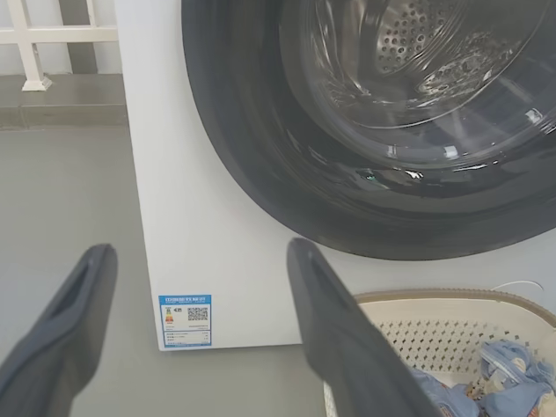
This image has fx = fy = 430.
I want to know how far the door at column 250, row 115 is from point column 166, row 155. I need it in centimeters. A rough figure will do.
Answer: 9 centimeters
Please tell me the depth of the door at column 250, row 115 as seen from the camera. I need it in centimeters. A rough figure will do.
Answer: 37 centimeters
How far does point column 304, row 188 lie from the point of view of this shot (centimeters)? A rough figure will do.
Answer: 42 centimeters
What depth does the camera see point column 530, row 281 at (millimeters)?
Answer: 618 millimeters
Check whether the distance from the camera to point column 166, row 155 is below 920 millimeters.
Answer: yes
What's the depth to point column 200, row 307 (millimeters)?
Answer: 536 millimeters
